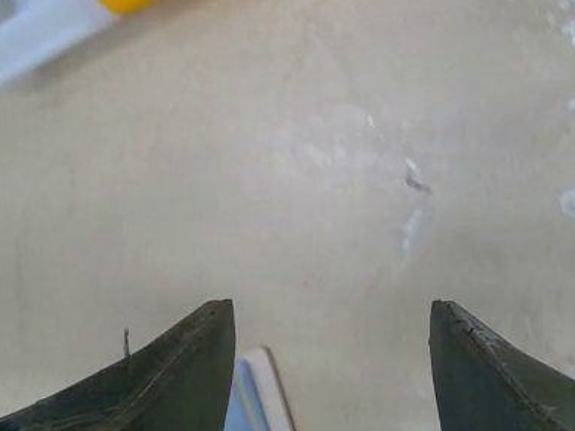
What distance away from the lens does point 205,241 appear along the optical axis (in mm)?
351

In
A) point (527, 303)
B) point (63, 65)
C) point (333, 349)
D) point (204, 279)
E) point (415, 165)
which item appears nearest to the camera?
point (527, 303)

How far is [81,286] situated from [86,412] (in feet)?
1.129

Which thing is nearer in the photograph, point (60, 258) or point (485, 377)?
point (485, 377)

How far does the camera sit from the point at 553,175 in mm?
247

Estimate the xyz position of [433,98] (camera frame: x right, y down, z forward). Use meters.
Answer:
(0.062, -0.050, 0.271)

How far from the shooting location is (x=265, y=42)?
0.316 metres

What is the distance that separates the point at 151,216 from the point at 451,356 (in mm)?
276

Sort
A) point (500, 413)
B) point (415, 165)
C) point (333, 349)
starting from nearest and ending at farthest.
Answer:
point (500, 413) → point (415, 165) → point (333, 349)

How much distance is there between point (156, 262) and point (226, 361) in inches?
9.65

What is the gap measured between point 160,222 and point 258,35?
0.387 feet

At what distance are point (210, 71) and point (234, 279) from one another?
0.108m

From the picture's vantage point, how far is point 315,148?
0.307 metres

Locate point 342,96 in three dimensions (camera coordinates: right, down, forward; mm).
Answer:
(25, -54, 296)

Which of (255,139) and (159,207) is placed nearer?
(255,139)

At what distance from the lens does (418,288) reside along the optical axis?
0.933ft

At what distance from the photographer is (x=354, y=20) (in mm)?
289

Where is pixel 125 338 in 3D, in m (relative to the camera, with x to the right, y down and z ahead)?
(-0.095, 0.073, 0.394)

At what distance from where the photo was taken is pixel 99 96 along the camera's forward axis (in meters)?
0.384

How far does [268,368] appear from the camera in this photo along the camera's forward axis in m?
0.335

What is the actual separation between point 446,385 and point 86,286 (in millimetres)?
326

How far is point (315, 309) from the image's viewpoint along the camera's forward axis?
31.6 cm
